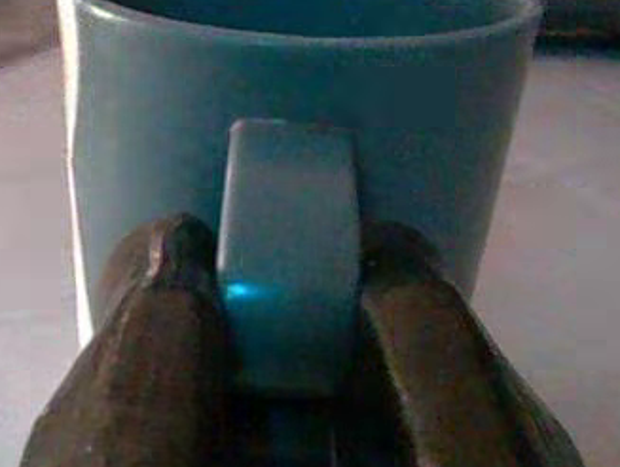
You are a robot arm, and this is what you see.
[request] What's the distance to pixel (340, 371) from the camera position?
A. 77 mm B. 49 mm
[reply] A
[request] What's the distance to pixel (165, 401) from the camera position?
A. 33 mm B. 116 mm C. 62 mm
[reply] C
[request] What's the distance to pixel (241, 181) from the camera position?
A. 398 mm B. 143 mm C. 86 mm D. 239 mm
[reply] C
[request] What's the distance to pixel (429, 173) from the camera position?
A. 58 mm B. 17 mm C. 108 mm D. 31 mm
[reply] C
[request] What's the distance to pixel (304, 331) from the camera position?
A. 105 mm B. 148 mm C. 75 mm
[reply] C
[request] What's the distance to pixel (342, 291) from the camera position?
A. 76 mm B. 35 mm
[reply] A
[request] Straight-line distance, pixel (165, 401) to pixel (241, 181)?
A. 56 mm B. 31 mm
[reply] B
